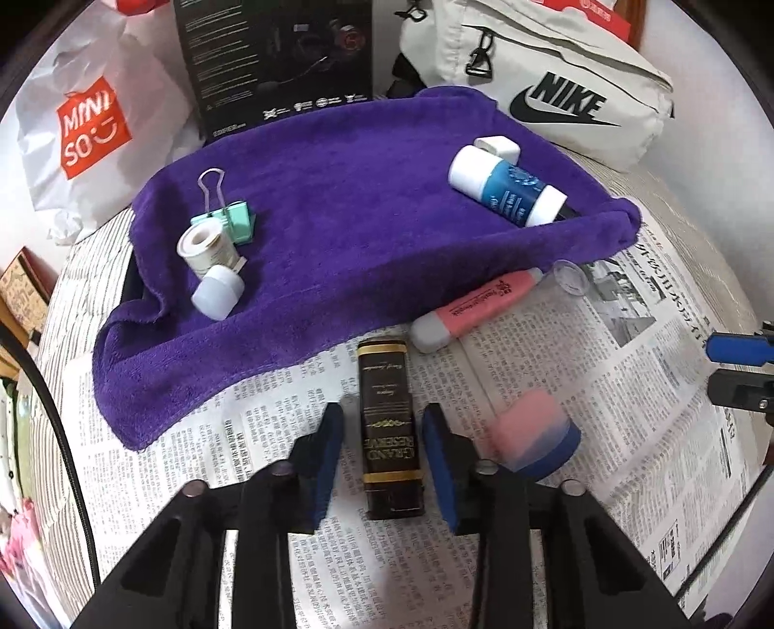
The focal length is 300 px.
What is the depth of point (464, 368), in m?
0.137
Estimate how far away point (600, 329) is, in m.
0.146
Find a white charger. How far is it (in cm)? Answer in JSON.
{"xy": [495, 147], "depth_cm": 18.5}
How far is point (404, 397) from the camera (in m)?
0.119
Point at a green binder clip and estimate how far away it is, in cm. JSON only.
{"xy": [232, 217], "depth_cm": 16.0}
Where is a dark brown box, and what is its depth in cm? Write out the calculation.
Pixel: (387, 435)
Opposite edges: (361, 430), (416, 427)
Span in the image = sqrt((416 - 361)^2 + (430 - 427)^2) = 55 px
Actual span: about 2.2 cm
Distance from the camera = focal length * actual span / span in the image = 300 * 2.2 / 55 = 12.0 cm
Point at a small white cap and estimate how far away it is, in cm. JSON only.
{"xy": [217, 292], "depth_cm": 13.1}
